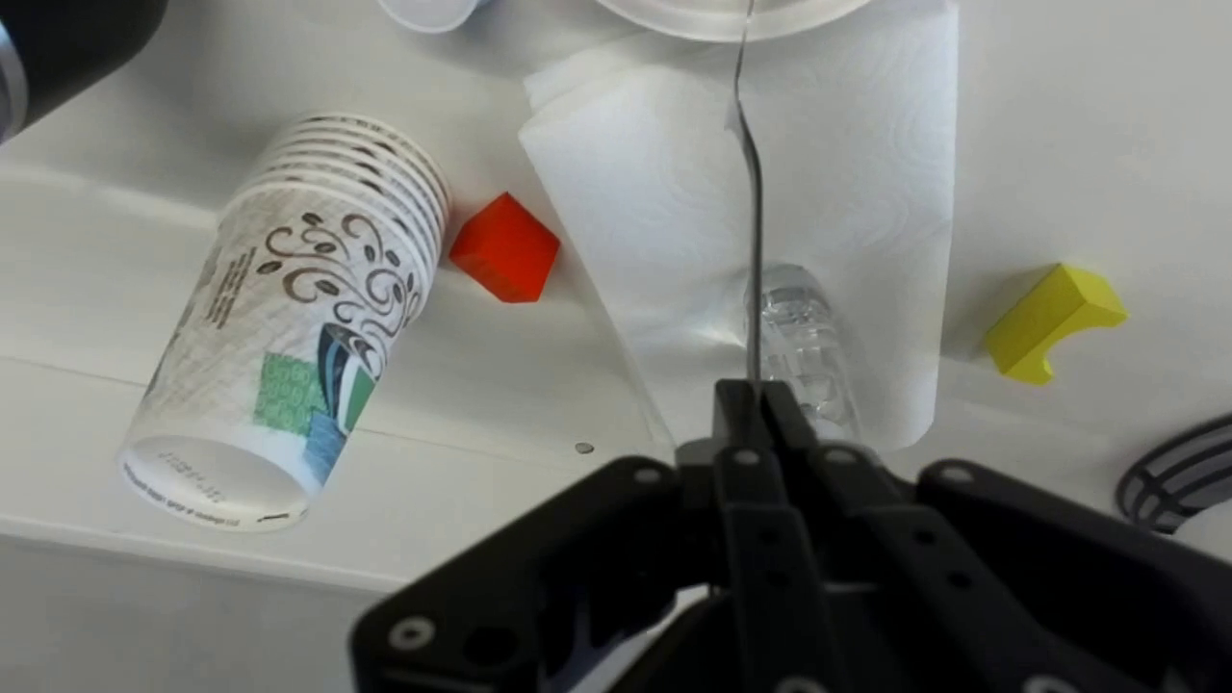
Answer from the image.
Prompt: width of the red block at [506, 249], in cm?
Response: 5.0 cm or so.

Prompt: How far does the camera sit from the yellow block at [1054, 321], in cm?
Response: It's roughly 36.7 cm from the lens.

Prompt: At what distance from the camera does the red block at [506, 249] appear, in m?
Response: Close to 0.343 m.

